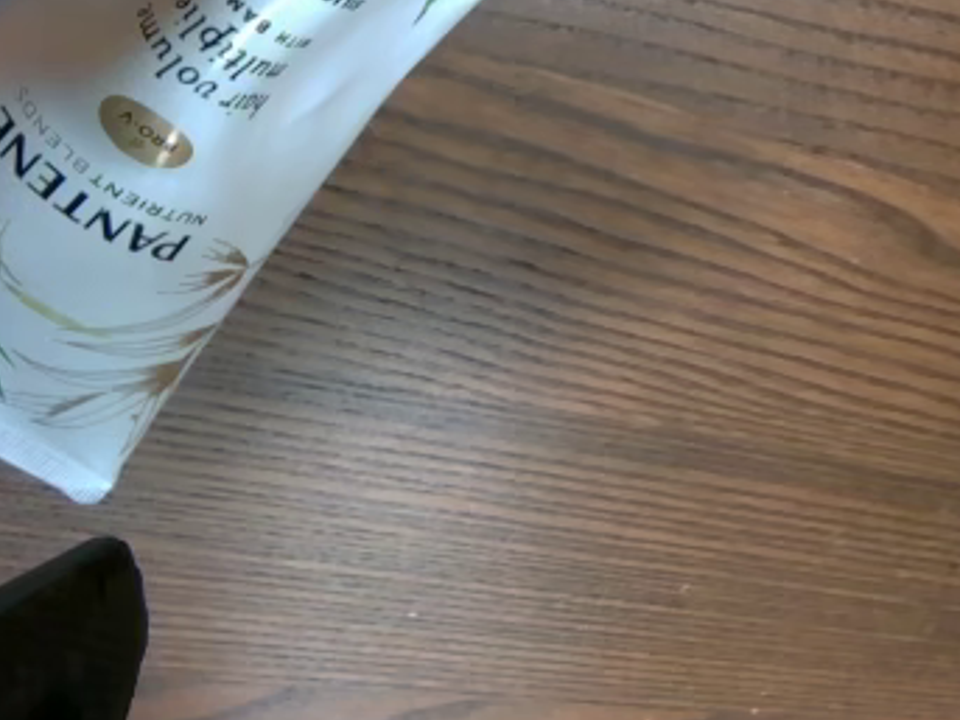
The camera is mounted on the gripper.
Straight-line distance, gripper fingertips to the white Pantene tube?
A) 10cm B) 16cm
A) 10cm
